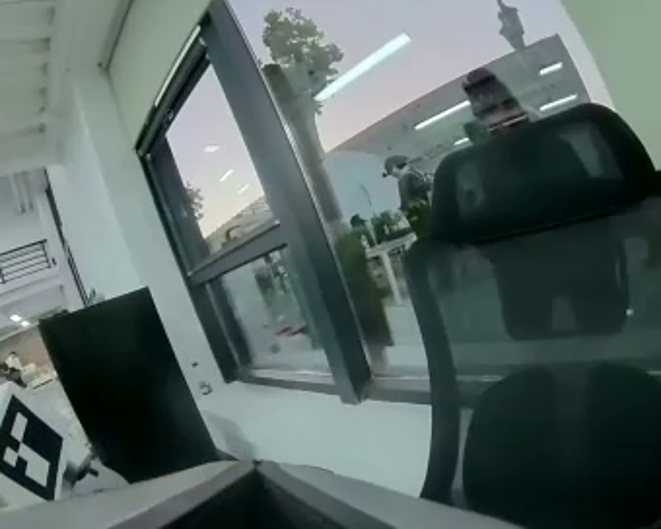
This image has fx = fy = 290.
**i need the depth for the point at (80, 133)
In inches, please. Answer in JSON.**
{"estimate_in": 54.7}

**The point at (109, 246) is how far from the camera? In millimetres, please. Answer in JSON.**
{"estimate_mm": 1518}

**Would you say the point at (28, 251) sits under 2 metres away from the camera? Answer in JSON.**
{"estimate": false}

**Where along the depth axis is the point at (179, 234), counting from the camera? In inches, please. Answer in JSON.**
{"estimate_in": 60.1}

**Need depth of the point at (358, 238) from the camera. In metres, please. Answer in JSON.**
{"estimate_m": 0.993}

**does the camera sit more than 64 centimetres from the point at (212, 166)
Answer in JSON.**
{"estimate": true}

